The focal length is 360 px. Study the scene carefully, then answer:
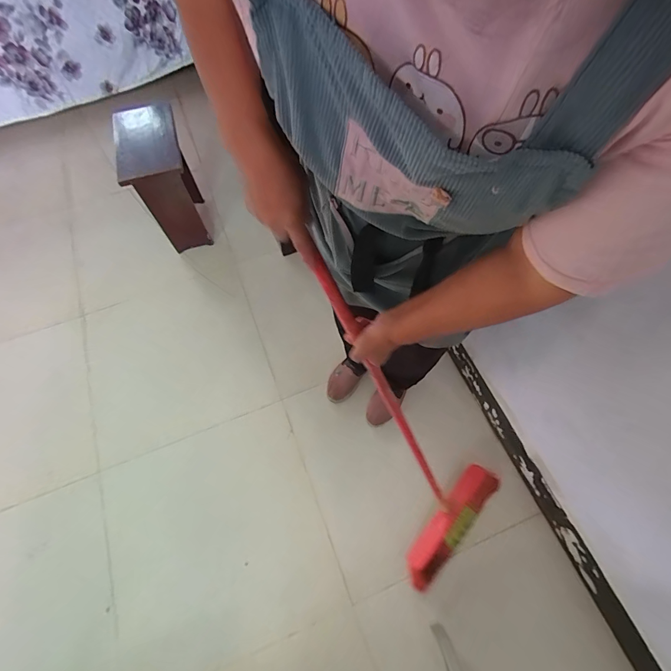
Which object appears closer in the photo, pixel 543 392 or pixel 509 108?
pixel 509 108

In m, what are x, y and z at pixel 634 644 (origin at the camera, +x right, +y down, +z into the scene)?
(0.669, 0.692, 0.801)

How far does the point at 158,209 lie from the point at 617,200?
1.300 meters

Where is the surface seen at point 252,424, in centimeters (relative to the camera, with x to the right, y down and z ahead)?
(-25.7, 27.4, 110.5)

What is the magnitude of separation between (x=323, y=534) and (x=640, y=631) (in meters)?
0.724

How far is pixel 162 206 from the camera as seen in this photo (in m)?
1.212

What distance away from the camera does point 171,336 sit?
1.254 metres

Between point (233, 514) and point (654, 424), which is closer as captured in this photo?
point (654, 424)

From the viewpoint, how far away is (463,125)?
0.746 feet

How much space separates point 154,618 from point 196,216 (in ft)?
3.950

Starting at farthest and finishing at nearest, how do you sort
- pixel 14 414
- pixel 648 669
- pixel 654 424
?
pixel 14 414, pixel 648 669, pixel 654 424

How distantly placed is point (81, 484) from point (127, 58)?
1681mm

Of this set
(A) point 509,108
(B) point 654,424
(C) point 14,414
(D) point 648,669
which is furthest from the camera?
(C) point 14,414

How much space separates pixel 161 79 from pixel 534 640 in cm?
239.5

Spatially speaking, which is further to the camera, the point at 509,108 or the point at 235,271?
the point at 235,271

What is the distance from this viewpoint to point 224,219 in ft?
4.752

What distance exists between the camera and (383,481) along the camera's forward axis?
3.469ft

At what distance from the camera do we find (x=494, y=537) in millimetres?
989

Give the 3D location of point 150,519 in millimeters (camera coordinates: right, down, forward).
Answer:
(-524, 520, 1015)

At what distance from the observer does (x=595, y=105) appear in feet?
0.603

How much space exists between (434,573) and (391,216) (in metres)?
0.962

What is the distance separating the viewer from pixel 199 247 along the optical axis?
4.572 feet

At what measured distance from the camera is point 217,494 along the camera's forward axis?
1.032m
